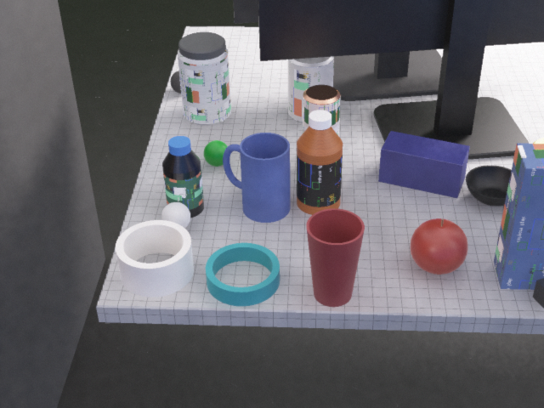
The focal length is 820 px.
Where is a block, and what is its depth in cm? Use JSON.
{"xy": [423, 164], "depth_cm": 116.4}
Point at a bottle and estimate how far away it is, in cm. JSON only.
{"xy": [319, 165], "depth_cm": 109.8}
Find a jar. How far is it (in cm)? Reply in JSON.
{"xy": [204, 78], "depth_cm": 128.8}
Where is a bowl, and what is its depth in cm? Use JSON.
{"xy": [489, 184], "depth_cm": 119.2}
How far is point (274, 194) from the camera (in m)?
1.112
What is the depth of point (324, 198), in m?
1.132
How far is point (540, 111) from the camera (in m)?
1.364
